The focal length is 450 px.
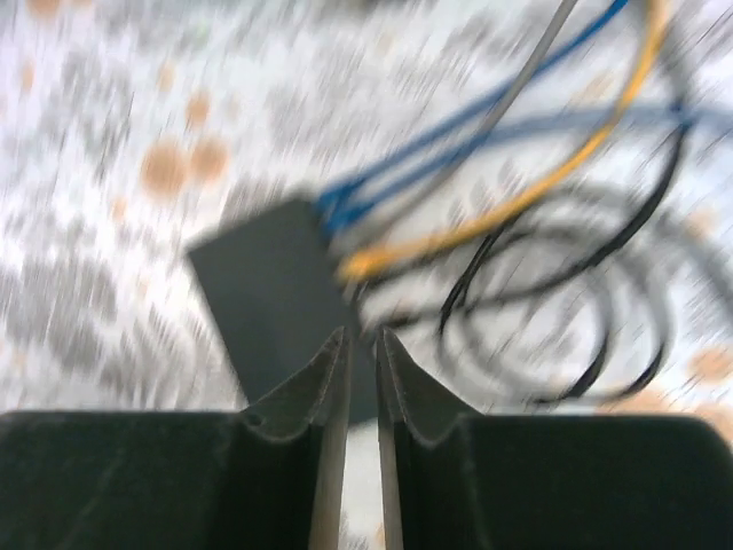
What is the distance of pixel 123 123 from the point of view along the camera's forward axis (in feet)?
1.150

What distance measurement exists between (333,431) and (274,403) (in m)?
0.013

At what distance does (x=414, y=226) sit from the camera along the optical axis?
11.57 inches

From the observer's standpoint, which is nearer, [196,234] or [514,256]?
[514,256]

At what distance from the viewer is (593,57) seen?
256mm

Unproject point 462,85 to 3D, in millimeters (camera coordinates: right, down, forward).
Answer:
(59, -121, 277)

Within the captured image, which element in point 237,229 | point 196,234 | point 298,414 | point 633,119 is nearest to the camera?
point 298,414

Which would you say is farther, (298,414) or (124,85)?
(124,85)

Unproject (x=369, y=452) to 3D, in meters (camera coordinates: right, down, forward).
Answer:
(0.002, 0.122, 0.318)

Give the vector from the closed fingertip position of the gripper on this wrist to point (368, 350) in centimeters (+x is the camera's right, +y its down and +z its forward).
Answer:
(0.2, 2.6, 13.9)

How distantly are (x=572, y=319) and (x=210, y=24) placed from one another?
320 millimetres

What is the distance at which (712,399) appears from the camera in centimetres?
25.6

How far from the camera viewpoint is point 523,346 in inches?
11.10

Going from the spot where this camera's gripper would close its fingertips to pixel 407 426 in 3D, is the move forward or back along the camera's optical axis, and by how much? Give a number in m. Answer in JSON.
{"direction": "back", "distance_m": 0.080}

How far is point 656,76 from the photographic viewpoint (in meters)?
0.248

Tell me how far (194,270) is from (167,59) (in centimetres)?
16.3

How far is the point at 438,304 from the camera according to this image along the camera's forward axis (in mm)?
294

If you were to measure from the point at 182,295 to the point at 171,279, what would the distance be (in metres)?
0.016

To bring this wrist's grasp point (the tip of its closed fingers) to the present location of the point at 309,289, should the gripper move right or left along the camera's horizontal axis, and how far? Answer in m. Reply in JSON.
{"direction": "left", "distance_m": 0.035}

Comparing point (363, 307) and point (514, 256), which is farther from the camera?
point (363, 307)

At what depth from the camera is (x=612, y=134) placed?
0.843 ft

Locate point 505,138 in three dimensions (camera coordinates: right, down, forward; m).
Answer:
(0.085, -0.087, 0.273)

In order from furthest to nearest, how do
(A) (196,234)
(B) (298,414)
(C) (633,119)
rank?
(A) (196,234)
(C) (633,119)
(B) (298,414)

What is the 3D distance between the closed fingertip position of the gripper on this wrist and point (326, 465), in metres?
0.074

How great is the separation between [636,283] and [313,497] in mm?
261

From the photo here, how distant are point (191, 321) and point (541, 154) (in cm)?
27.6

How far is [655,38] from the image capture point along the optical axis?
0.247 meters
